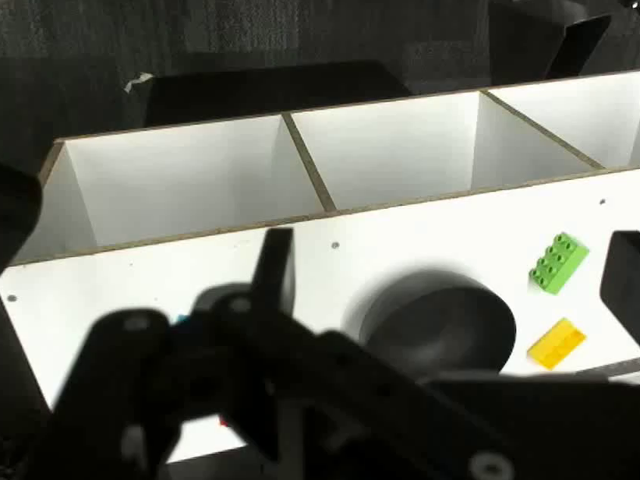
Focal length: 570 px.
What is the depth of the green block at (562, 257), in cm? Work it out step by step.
Physical size ≈ 6.9 cm
Edge pixels: (540, 287), (576, 240)
Size in the image = √((576 − 540)² + (287 − 240)²) = 59 px
Distance = focal length × physical size / size in the image = 570 × 6.9 / 59 = 66.7 cm
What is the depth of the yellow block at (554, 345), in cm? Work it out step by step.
Physical size ≈ 6.6 cm
Edge pixels: (538, 362), (574, 327)
Size in the image = √((574 − 538)² + (362 − 327)²) = 50 px
Distance = focal length × physical size / size in the image = 570 × 6.6 / 50 = 75.2 cm
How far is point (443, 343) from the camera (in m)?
0.635
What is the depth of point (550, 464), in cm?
7.9
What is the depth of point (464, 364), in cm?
64.7
